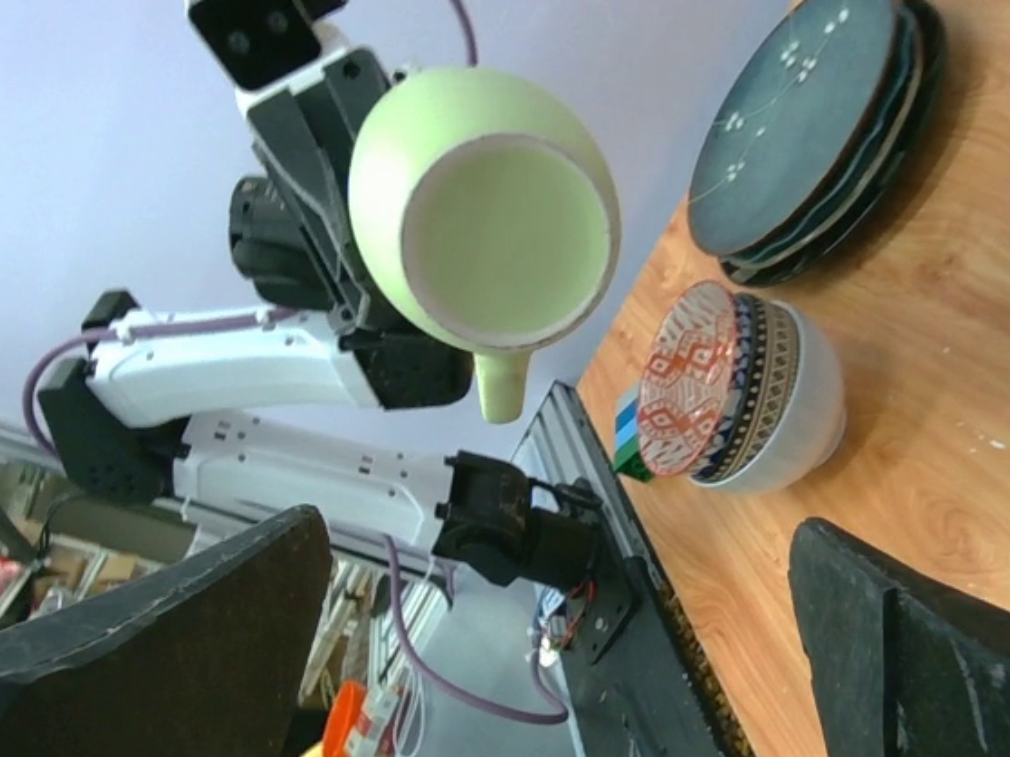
Q1. Compared with the pale green mug, which side is the red-patterned bowl at <683, 388> on in the image, left or right?
A1. Right

Q2. With the red-patterned bowl at <683, 388> as the destination, does the pale green mug travel closer to the camera or farther from the camera?
A2. Farther

Q3. Do you think the pale green mug is too wide for the gripper fingers if they open to 0.03 m? (yes/no)
A3. Yes

Q4. To land on the pale green mug, should the red-patterned bowl at <683, 388> move up or down on screen?
A4. Up

